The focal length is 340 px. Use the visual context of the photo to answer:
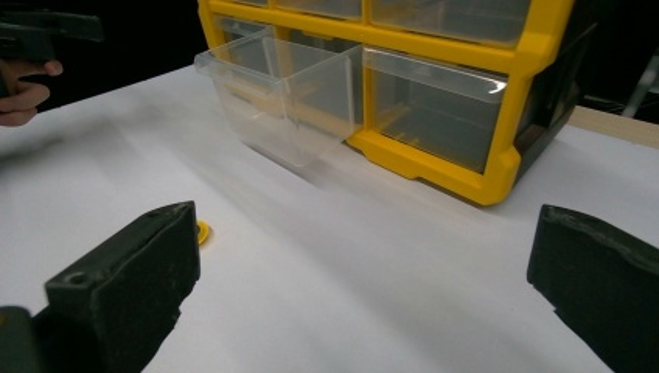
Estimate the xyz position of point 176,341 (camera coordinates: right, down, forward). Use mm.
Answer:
(-94, 96, 207)

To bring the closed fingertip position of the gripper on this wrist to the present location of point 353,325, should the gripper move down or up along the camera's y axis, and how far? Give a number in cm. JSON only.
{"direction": "down", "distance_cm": 7.8}

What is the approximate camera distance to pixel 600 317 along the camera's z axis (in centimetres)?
6.9

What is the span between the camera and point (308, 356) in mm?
192

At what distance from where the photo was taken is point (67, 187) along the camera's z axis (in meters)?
0.34

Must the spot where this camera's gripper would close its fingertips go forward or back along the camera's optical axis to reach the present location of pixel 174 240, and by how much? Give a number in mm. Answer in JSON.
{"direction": "back", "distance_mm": 35}

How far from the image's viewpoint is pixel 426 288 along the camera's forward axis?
0.715 feet

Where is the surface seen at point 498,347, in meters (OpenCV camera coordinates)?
(0.094, 0.089, 0.186)

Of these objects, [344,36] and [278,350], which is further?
[344,36]

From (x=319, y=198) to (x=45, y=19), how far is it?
34.0cm

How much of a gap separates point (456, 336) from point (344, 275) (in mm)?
78

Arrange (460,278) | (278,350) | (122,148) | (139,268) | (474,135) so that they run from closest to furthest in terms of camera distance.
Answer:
(139,268), (278,350), (460,278), (474,135), (122,148)

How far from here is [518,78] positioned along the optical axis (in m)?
0.20

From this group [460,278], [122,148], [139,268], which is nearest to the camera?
[139,268]

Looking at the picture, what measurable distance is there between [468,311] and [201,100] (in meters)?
0.43

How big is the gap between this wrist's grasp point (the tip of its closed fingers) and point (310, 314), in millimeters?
126

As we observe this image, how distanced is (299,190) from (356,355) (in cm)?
15.3

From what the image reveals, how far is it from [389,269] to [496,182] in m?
0.10

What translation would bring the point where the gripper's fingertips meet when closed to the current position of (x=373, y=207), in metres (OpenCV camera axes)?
(0.028, 0.011, 0.168)

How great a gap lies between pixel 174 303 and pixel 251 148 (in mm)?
300

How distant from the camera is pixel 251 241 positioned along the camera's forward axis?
0.26m

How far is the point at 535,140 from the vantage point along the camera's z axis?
0.824 ft

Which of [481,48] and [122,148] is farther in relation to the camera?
[122,148]

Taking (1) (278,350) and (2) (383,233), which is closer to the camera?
(1) (278,350)

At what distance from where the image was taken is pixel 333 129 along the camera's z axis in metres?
0.30

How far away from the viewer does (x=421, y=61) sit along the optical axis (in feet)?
0.79

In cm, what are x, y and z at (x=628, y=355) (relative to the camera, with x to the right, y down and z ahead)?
(5.8, 3.3, 6.5)
